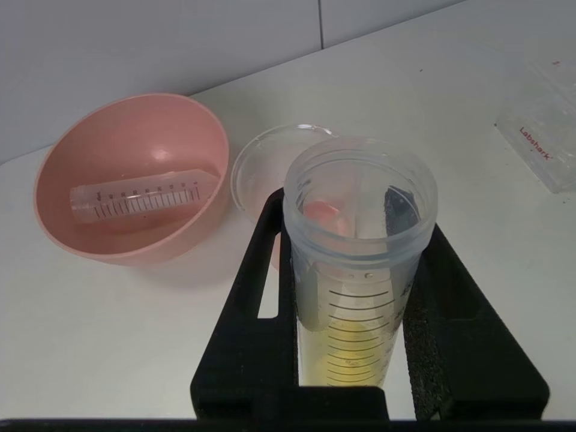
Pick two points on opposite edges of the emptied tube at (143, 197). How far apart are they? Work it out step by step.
Real size ≈ 3.4 cm
Endpoints: (141, 178), (146, 217)
Size in pixels = sqrt((146 - 141)^2 + (217 - 178)^2) = 39 px
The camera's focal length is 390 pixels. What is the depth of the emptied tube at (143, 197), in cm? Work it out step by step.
Distance = focal length * real size / size in pixels = 390 * 3.4 / 39 = 34.0 cm
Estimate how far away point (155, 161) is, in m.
0.36
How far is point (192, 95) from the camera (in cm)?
43.0
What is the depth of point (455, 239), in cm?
32.5
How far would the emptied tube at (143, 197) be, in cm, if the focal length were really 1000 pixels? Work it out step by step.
Distance = focal length * real size / size in pixels = 1000 * 3.4 / 39 = 87.2 cm
